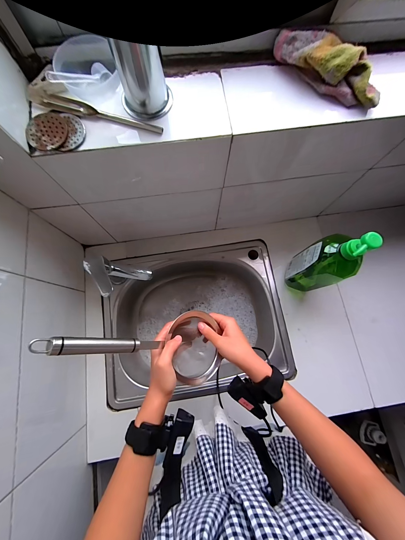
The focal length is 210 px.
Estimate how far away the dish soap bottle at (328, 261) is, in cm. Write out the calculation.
Edges: (284, 281), (382, 237)
Physical size ≈ 24.7 cm
Size in pixels = √((382 - 284)² + (281 - 237)²) = 107 px
Depth = focal length · physical size / size in pixels = 210 · 24.7 / 107 = 48.5 cm
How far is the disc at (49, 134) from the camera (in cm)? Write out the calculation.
Edges: (25, 132), (68, 132)
Physical size ≈ 6.2 cm
Size in pixels = 68 - 25 = 43 px
Depth = focal length · physical size / size in pixels = 210 · 6.2 / 43 = 30.3 cm
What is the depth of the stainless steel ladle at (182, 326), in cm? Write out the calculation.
Edges: (28, 347), (215, 348)
Physical size ≈ 27.1 cm
Size in pixels = √((215 - 28)² + (348 - 347)²) = 187 px
Depth = focal length · physical size / size in pixels = 210 · 27.1 / 187 = 30.4 cm
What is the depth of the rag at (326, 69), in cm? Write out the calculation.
Edges: (274, 42), (380, 93)
Physical size ≈ 17.7 cm
Size in pixels = √((380 - 274)² + (93 - 42)²) = 118 px
Depth = focal length · physical size / size in pixels = 210 · 17.7 / 118 = 31.5 cm
